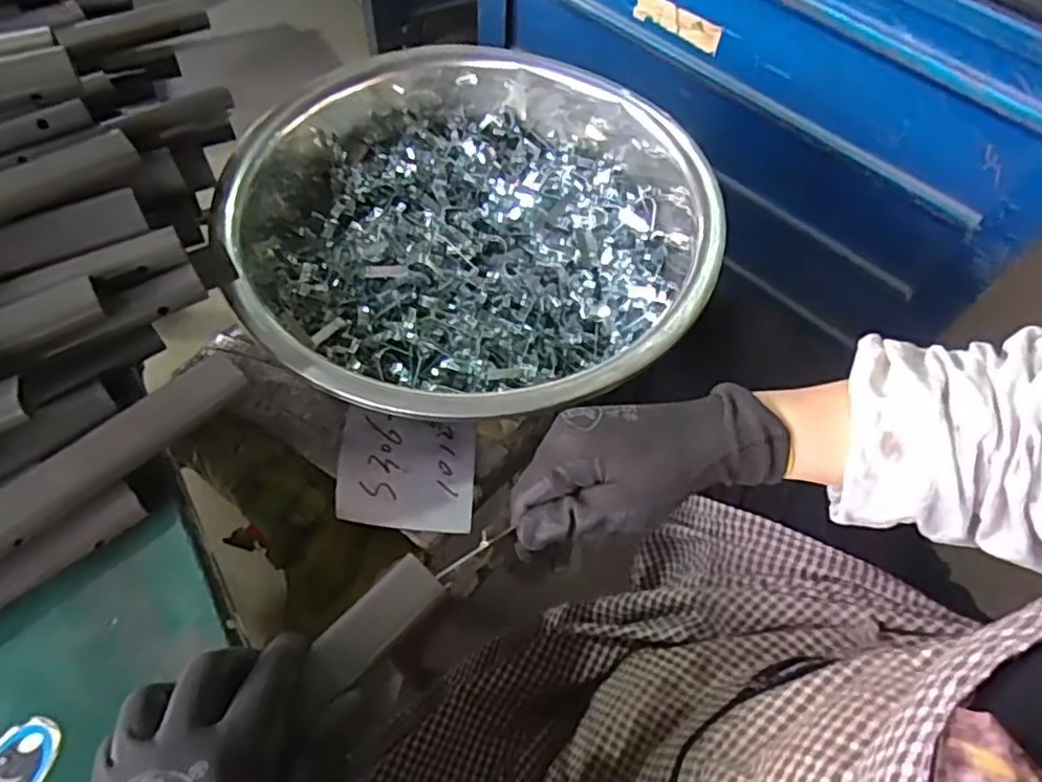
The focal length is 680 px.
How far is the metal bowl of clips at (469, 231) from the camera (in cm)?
56.0
